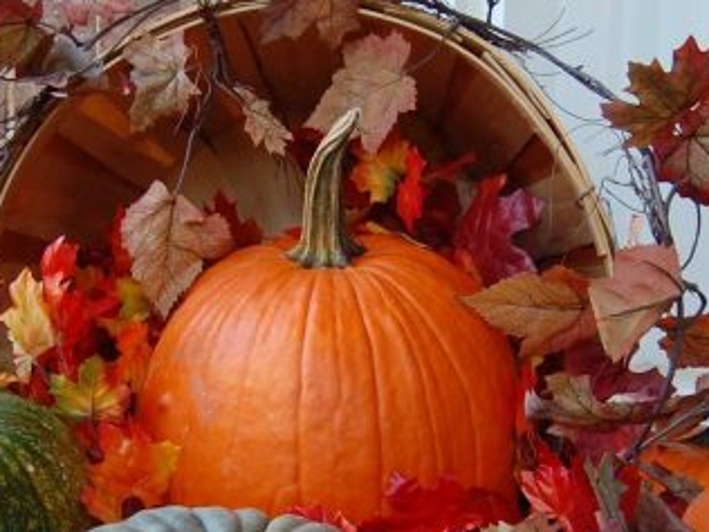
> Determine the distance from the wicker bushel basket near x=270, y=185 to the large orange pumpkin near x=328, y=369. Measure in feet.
Around 0.9 feet
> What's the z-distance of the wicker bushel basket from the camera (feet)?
Around 6.2 feet
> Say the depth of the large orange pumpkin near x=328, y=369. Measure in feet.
Around 5.4 feet
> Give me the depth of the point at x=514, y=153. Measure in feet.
Around 5.8 feet
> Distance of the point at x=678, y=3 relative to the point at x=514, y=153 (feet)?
Around 1.5 feet
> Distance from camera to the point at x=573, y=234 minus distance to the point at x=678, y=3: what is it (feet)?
Around -1.4 feet
